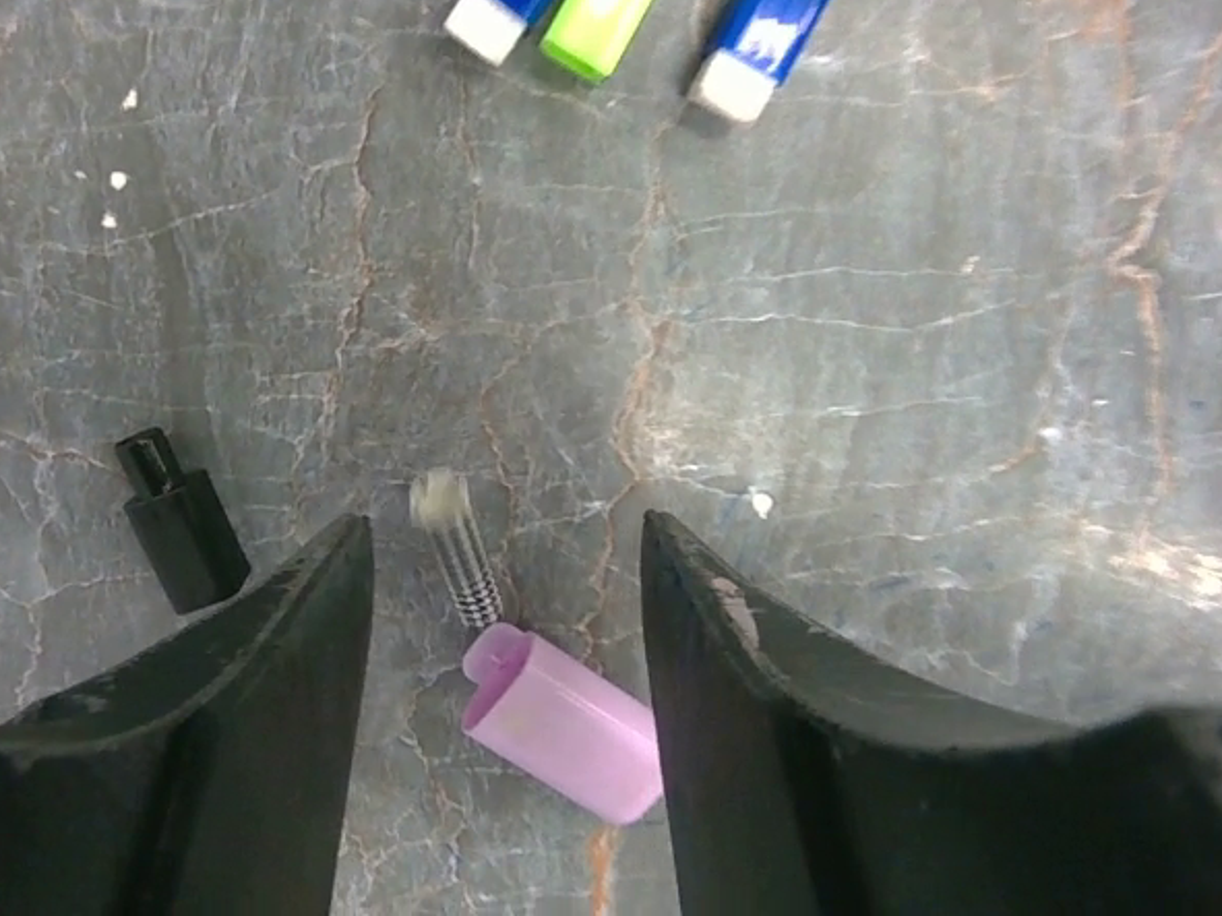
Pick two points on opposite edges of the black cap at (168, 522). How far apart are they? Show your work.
True size ≈ 1.5 cm
Opposite edges: (140, 537), (217, 498)
Size in the image = √((217 - 140)² + (537 - 498)²) = 86 px
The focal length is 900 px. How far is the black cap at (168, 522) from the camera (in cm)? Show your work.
Distance = focal length · true size / size in the image = 900 · 1.5 / 86 = 15.7 cm
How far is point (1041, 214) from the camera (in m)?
0.162
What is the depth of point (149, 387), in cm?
16.4
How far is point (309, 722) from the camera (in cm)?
9.8
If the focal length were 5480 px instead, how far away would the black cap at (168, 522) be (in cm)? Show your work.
Distance = focal length · true size / size in the image = 5480 · 1.5 / 86 = 95.6 cm
